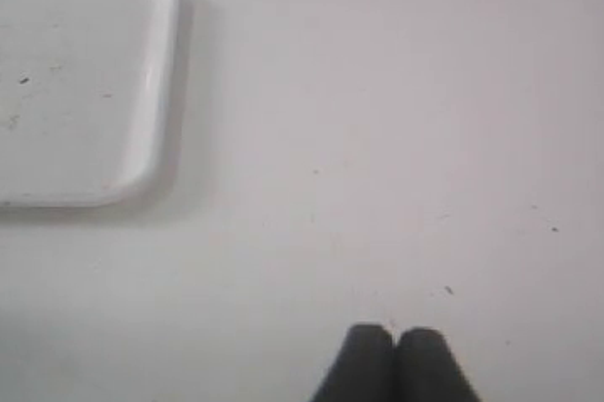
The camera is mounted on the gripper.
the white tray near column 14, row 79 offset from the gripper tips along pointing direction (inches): 14.4
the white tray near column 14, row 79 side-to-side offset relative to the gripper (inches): 8.4 to the left
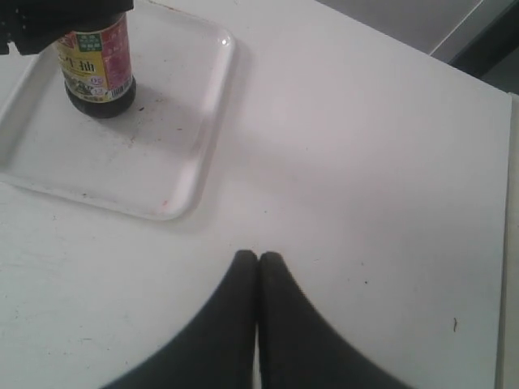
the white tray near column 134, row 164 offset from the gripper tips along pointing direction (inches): 11.6
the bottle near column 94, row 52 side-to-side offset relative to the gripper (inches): 5.1 to the left
